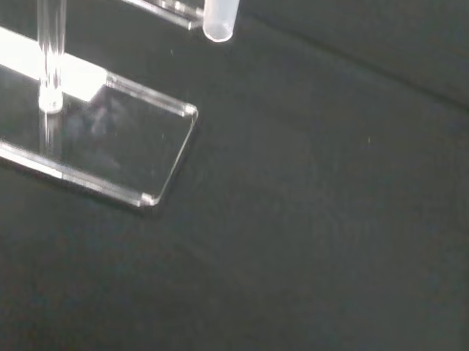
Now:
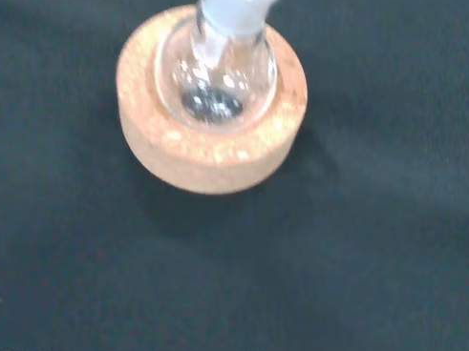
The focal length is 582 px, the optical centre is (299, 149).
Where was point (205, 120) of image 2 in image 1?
out of view
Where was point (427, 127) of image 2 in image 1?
out of view
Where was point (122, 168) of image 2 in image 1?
out of view
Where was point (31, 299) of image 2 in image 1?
out of view
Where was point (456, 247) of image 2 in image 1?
out of view
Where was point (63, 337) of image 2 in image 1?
out of view
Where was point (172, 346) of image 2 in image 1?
out of view
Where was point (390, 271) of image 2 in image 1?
out of view
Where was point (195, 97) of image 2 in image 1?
out of view
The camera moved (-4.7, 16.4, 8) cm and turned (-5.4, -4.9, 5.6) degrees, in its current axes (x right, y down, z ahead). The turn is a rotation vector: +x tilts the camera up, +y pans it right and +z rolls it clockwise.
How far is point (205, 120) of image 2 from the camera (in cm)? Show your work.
In image 1: out of view, so can't triangulate
Depth ≈ 23.1 cm
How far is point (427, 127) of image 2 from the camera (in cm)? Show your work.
In image 1: out of view, so can't triangulate
Depth ≈ 29.4 cm
